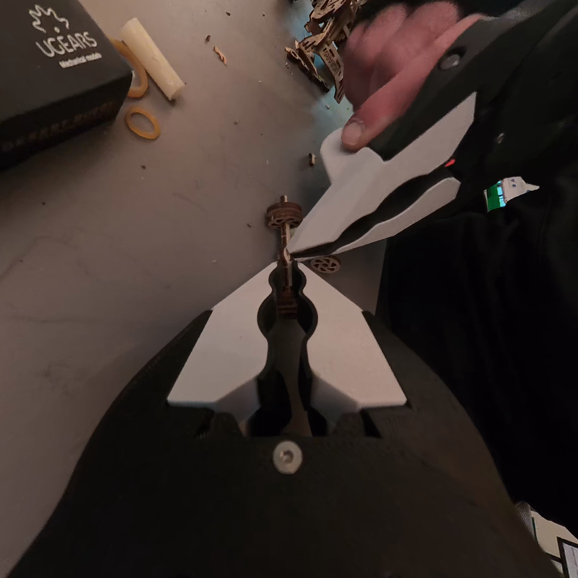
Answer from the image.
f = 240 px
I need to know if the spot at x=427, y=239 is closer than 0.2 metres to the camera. No.
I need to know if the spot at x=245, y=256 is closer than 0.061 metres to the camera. No.
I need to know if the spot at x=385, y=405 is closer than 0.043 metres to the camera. No.
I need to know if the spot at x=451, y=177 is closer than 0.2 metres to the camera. Yes.
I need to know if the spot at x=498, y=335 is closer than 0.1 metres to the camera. No.
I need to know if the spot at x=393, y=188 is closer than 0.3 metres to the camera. Yes.
